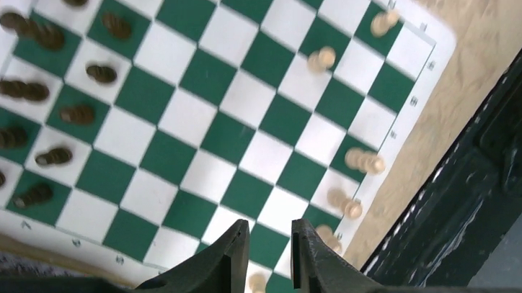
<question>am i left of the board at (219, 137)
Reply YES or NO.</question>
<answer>NO</answer>
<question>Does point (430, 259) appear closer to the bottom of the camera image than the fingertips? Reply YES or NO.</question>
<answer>YES</answer>
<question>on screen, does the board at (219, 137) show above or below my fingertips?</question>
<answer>above</answer>
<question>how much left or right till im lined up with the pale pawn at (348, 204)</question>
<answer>right 5.4 cm</answer>
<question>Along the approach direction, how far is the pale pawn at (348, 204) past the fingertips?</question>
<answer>6.9 cm</answer>
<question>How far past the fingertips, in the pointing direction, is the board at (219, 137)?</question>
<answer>11.8 cm</answer>
